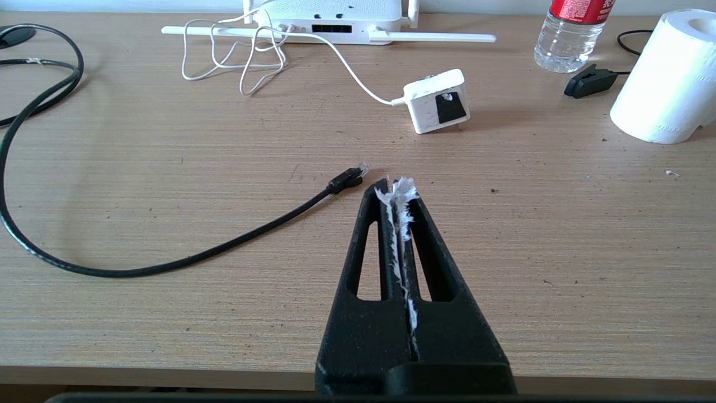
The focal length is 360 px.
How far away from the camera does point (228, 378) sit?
0.228 m

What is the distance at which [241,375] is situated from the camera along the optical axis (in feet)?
0.744

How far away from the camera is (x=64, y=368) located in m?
0.227

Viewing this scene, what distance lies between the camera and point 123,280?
0.275m

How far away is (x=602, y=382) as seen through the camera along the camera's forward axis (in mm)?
221
